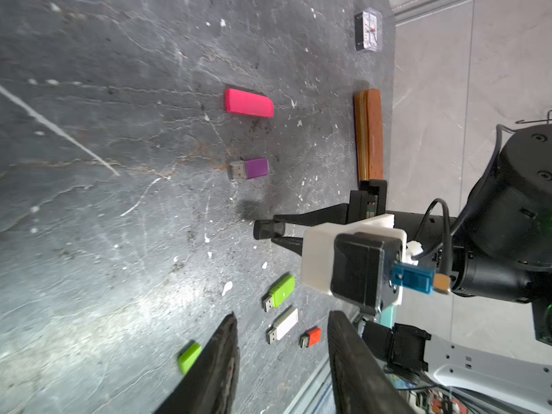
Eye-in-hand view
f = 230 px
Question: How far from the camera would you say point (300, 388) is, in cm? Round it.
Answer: 34 cm.

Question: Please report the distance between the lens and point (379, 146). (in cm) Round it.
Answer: 47 cm.

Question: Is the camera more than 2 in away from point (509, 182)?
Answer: Yes.

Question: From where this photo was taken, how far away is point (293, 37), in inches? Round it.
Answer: 10 in.

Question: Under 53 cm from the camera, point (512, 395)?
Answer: Yes.

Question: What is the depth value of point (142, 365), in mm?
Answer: 165 mm.

